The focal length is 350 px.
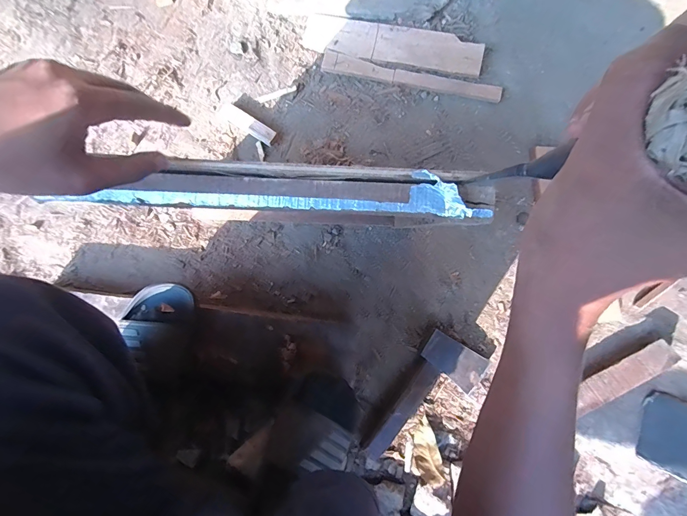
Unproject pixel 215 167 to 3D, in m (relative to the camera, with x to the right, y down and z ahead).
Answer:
(-0.107, -0.076, 0.288)

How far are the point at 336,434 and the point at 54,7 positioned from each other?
1.059m

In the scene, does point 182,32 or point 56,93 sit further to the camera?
point 182,32

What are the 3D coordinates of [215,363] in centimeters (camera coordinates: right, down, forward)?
(-21.0, 17.4, 56.7)

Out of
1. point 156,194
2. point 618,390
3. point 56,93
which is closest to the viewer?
point 56,93

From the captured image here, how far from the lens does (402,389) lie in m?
0.567

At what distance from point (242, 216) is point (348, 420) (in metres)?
0.383

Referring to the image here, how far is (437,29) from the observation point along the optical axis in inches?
28.13

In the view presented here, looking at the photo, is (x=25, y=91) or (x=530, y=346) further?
(x=25, y=91)

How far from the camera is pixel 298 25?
0.740 meters

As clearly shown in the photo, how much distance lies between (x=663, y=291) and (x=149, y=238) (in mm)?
941

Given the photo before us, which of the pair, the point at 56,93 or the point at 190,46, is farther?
the point at 190,46

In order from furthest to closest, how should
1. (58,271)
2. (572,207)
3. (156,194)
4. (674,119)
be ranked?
1. (58,271)
2. (156,194)
3. (572,207)
4. (674,119)

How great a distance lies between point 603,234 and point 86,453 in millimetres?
356

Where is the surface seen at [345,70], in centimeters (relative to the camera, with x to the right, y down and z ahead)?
(0.3, -38.3, 70.6)

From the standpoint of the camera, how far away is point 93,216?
653mm

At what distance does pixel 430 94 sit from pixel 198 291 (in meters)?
0.595

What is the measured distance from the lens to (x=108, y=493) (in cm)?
28.1

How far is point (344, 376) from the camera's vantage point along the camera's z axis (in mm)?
518

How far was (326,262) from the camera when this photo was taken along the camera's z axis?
2.129 feet

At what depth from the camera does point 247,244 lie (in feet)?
2.130

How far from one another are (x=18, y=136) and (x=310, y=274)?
1.562 feet

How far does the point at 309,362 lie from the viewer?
0.515 meters
